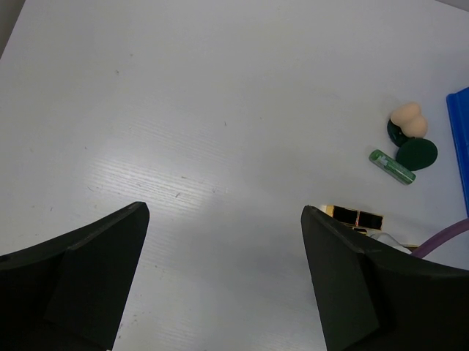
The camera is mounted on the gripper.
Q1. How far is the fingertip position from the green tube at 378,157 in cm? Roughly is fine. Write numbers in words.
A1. thirty-four centimetres

